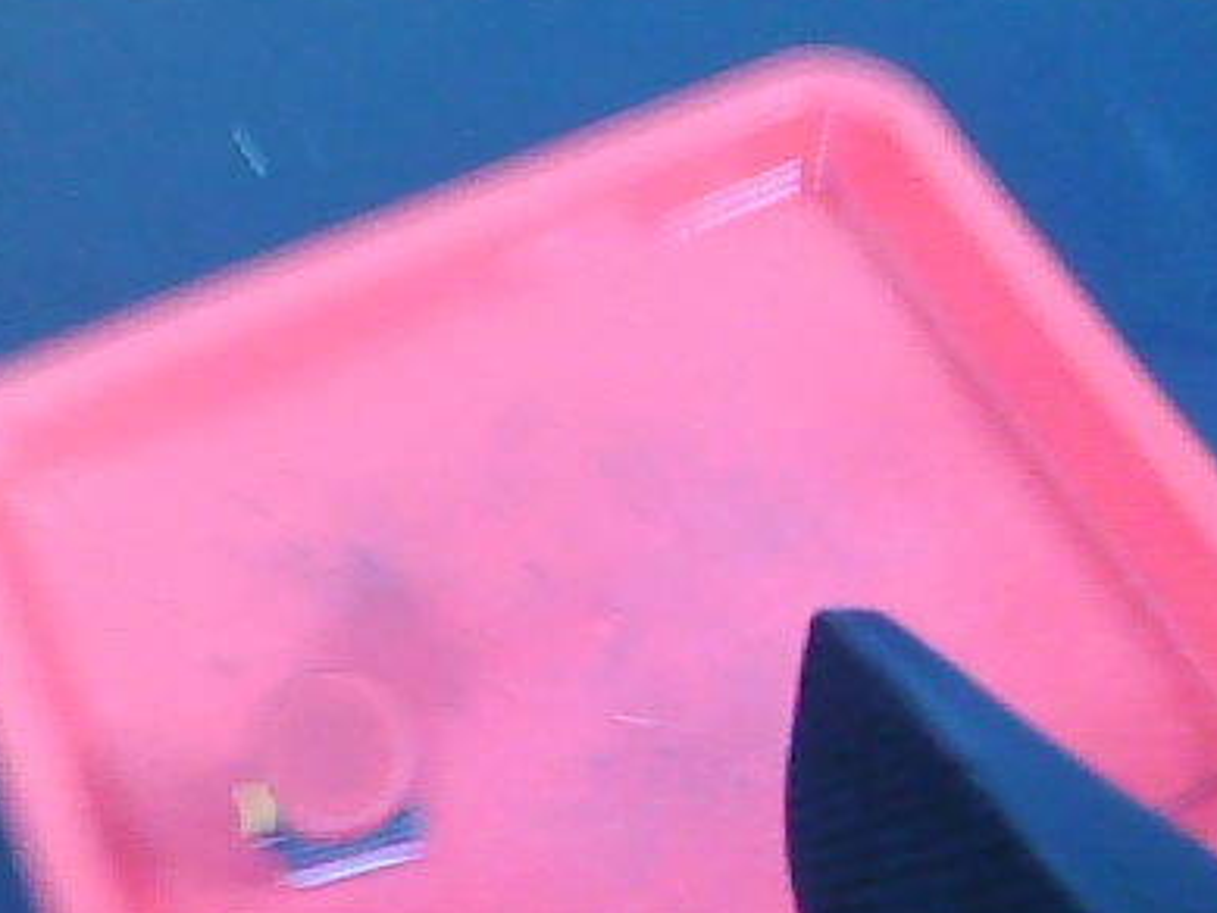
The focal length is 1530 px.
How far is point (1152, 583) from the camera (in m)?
0.444
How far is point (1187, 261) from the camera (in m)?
0.509
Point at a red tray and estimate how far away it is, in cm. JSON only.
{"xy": [530, 451], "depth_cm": 47.5}
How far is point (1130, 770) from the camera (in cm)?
42.3
